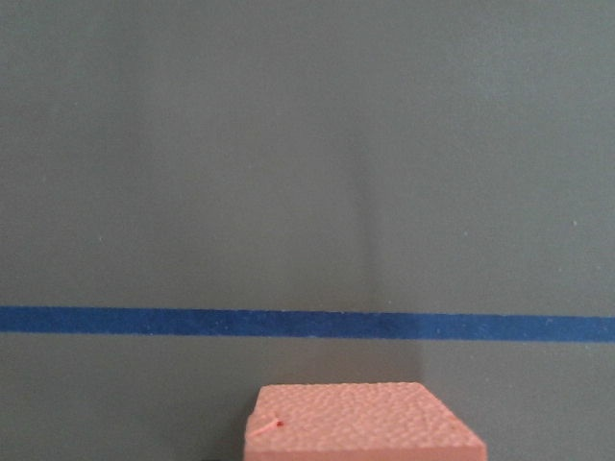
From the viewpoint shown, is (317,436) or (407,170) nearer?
(317,436)

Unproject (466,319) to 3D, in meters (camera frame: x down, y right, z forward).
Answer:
(0.033, 0.060, 0.170)

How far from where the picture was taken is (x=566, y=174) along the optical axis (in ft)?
0.57

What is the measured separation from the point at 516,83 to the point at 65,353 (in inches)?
7.99

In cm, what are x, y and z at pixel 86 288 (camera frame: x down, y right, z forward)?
(2.1, -8.3, 16.8)

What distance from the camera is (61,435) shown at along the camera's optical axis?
163 millimetres

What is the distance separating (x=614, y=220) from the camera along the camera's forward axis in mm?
174

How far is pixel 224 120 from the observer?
17.4 cm

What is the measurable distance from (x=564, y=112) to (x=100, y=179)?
0.18m

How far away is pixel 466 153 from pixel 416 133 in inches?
0.83

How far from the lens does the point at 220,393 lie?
16.5cm

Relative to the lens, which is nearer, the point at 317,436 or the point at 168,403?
the point at 317,436

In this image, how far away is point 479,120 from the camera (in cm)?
17.6

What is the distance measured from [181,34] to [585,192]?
171 millimetres

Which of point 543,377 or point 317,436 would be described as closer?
point 317,436

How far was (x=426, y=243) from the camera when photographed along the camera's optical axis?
0.17 meters

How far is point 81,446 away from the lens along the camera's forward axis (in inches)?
6.40

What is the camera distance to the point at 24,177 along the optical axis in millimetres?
171

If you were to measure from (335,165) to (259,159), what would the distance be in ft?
0.10

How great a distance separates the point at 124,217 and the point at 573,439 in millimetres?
189

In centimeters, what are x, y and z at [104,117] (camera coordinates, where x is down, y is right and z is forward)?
(-4.5, -7.9, 17.3)
